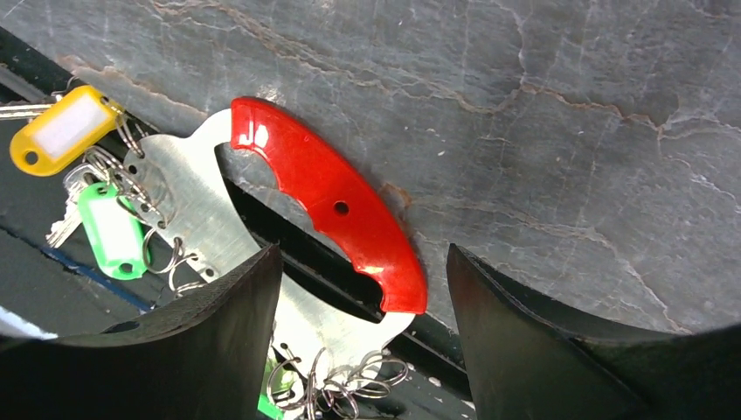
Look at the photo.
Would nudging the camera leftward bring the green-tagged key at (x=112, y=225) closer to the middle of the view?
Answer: yes
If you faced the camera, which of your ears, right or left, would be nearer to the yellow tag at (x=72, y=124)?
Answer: right
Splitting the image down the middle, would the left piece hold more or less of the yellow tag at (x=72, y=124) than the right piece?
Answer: more
